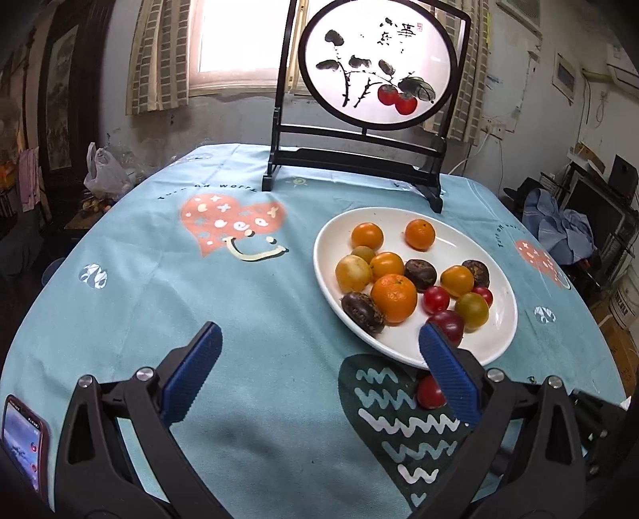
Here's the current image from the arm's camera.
Input: depth of the white oval plate seen at <499, 343>
Use a full sentence. (Use "unknown" if it's out of view.)
Output: The distance between the lens and the white oval plate seen at <499, 343> is 18 cm.
Input: Is a teal cloth in the frame? Yes or no?
Output: yes
Input: Say whether point <470, 346> sits closer to the lens than the black stand seen at <355, 168> does. Yes or no? (Use "unknown" if it's out of view.)
Output: yes
